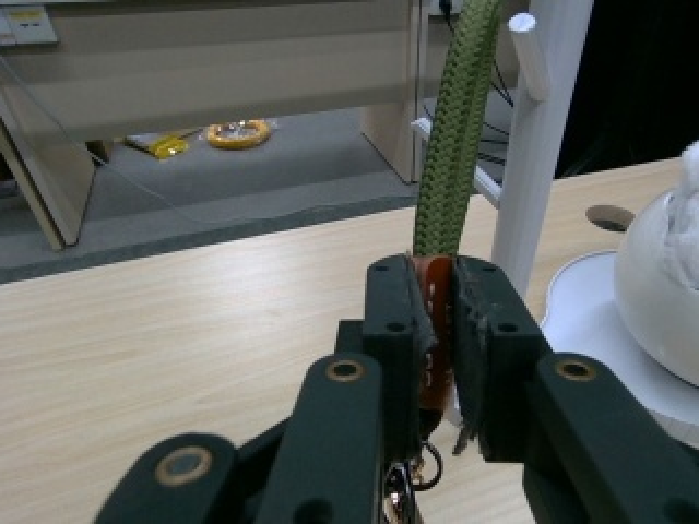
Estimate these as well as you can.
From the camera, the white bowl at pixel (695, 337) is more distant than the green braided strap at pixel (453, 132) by 117 mm.
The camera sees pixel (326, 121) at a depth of 2288 mm.
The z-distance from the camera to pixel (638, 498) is 46 mm.
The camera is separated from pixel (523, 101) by 169 mm.
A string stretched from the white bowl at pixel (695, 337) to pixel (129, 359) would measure 331 mm.
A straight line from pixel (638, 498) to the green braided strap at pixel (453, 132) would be 79 mm long.
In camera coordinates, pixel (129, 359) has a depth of 320 mm.
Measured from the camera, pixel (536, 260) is 385 mm away.
